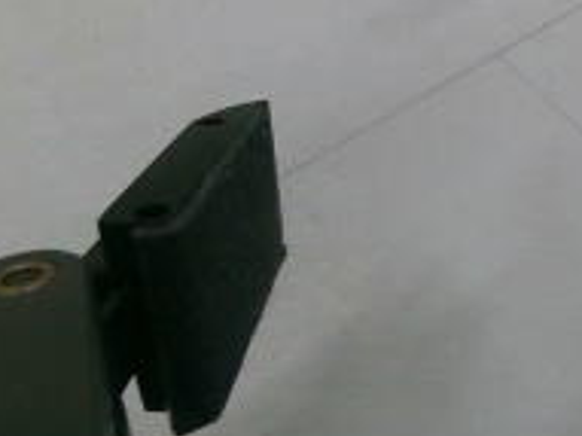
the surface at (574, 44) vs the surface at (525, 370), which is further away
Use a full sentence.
Between the surface at (525, 370) and the surface at (574, 44), the one that lies farther from the camera is the surface at (574, 44).
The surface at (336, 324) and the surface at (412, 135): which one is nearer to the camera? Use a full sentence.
Depth-wise, of the surface at (336, 324) and the surface at (412, 135), the nearer is the surface at (336, 324).
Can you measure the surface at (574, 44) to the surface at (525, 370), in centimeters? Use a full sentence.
The 3D distance between the surface at (574, 44) and the surface at (525, 370) comes to 9.2 centimeters.
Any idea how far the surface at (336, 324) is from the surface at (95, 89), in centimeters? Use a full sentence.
The distance separating the surface at (336, 324) and the surface at (95, 89) is roughly 9.0 centimeters.
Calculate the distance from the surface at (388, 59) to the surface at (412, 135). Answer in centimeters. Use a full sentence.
In the real scene, the surface at (388, 59) and the surface at (412, 135) are separated by 2.6 centimeters, point to point.
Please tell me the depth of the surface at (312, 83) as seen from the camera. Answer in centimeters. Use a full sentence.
Along the camera's viewing axis, the surface at (312, 83) is 17.1 centimeters out.
